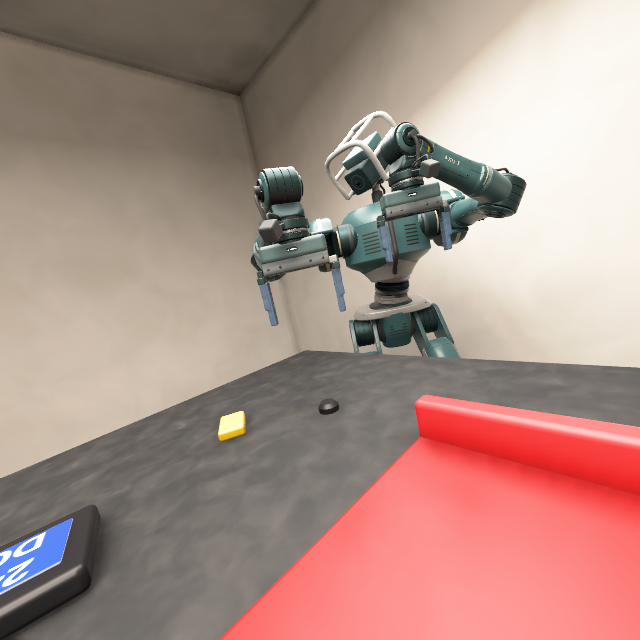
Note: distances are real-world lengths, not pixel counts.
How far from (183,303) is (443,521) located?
214.5cm

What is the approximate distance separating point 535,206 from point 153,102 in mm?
2376

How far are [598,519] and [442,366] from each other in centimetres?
41.4

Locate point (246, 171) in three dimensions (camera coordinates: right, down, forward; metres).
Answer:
(-0.604, -1.220, 2.478)

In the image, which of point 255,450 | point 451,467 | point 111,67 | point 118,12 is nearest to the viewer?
point 451,467

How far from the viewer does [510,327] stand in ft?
4.766

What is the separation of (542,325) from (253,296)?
1919 millimetres

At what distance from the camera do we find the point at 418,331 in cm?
117.3

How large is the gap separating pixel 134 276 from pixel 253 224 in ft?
3.288

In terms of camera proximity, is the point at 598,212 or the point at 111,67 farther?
the point at 111,67

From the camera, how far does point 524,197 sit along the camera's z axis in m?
1.289

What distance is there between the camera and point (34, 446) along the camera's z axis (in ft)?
5.162

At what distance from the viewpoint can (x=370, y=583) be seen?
22.1cm

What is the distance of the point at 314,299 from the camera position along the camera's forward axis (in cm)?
242.0

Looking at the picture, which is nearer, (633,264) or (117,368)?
(633,264)

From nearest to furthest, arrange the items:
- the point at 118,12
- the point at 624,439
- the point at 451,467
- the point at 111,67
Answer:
the point at 624,439 → the point at 451,467 → the point at 118,12 → the point at 111,67

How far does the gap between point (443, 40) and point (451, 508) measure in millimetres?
1848

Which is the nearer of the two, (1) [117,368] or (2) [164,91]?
(1) [117,368]

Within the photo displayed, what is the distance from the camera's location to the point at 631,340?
116.2 centimetres

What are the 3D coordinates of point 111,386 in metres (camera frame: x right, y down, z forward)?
(-1.248, 0.398, 1.806)

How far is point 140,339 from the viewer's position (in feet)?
6.291

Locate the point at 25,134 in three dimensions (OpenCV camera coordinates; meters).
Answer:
(-1.562, -0.984, 1.600)

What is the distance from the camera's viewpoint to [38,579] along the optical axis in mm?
270
